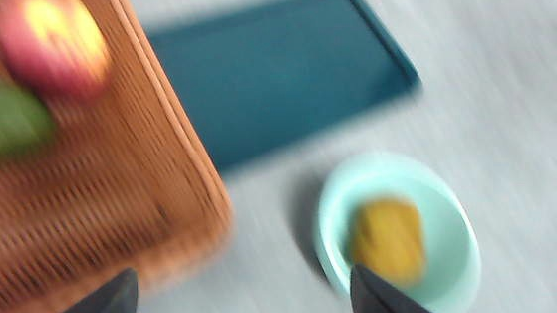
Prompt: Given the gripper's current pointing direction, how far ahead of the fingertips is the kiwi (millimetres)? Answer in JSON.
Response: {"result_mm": 189}

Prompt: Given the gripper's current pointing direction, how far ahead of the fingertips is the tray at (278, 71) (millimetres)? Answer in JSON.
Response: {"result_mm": 325}

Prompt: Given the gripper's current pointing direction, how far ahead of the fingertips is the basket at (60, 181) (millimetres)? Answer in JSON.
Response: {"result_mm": 199}

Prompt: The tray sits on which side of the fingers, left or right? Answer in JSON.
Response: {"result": "right"}

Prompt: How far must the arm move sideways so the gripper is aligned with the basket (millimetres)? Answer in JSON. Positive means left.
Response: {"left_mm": 135}

